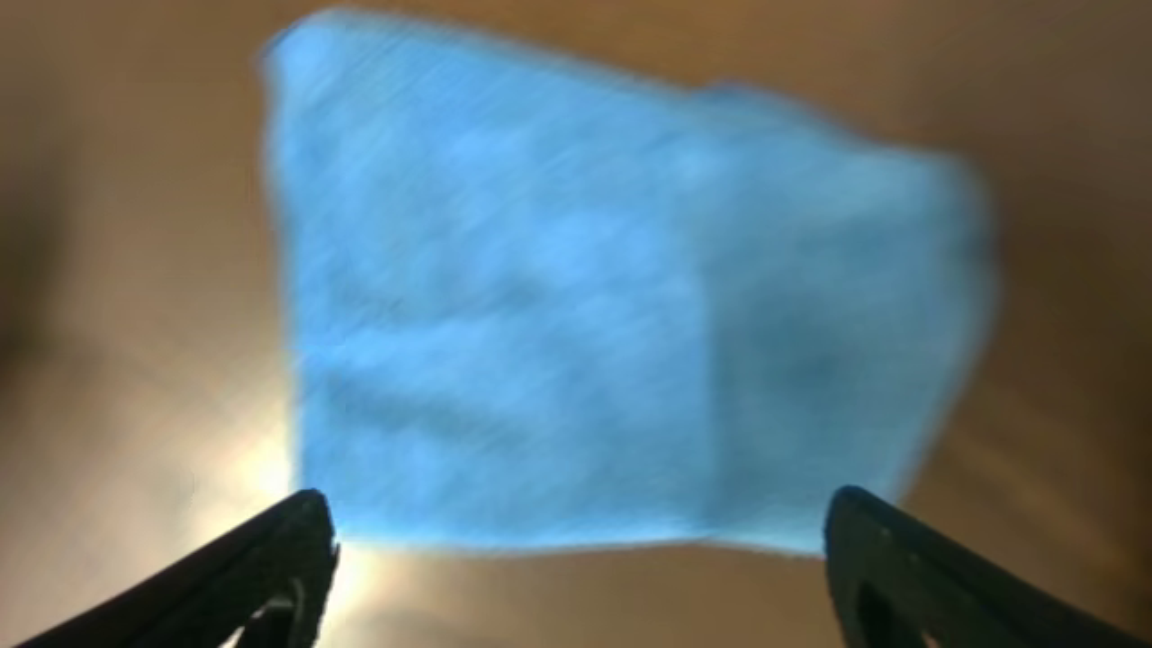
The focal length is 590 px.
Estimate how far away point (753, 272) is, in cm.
26.7
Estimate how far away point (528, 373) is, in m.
0.27
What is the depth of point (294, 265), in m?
0.27
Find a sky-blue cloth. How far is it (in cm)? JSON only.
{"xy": [638, 287], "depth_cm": 26.7}
